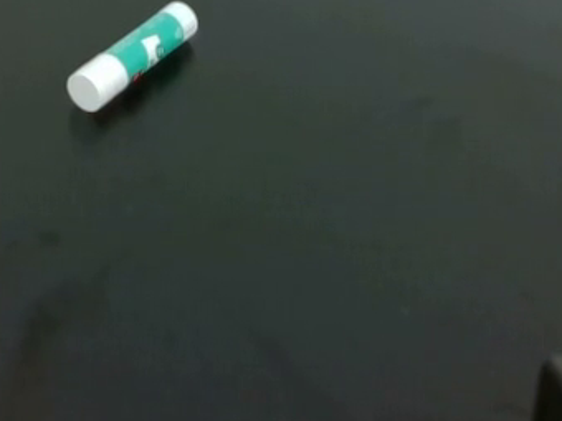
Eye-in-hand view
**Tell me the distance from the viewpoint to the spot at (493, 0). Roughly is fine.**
0.59 meters

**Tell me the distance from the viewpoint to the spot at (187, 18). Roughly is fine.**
0.51 meters

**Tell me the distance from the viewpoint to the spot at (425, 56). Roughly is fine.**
0.54 meters

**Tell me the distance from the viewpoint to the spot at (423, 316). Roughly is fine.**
0.40 meters

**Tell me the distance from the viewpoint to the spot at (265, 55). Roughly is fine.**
0.52 meters

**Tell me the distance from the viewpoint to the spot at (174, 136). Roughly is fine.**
0.46 meters

